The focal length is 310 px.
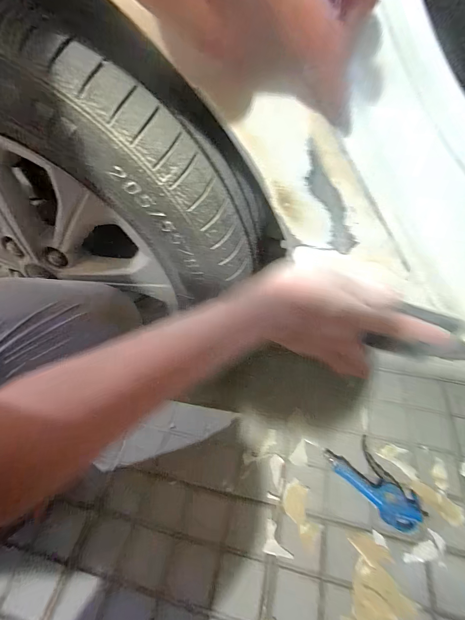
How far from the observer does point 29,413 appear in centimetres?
22.9

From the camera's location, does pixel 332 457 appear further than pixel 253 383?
No

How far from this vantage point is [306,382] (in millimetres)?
646

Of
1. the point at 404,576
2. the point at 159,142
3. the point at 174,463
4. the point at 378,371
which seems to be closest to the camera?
the point at 159,142

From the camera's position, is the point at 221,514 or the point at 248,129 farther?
the point at 221,514

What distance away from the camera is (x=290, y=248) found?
26.6 cm

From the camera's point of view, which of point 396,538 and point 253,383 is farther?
point 253,383

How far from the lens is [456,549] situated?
17.96 inches

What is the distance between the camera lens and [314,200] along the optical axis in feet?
0.727

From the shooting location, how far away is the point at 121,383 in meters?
0.241

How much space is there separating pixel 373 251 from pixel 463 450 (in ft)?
1.662

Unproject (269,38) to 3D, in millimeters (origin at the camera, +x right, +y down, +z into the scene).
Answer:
(17, -127, 144)

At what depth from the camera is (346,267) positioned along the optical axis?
0.865ft

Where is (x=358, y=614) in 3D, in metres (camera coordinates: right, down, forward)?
(0.170, 0.411, 0.414)

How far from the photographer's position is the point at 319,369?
0.663m

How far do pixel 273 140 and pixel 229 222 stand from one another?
0.445 feet

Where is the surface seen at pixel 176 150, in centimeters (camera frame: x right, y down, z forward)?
(-5.0, -14.4, 27.7)

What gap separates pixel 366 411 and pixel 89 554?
1.735ft

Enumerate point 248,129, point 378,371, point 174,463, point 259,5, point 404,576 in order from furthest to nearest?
1. point 378,371
2. point 174,463
3. point 404,576
4. point 248,129
5. point 259,5

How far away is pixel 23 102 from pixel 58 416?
0.246m

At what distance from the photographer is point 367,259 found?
255 millimetres

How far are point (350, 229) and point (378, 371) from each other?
49.6 centimetres

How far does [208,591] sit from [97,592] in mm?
164
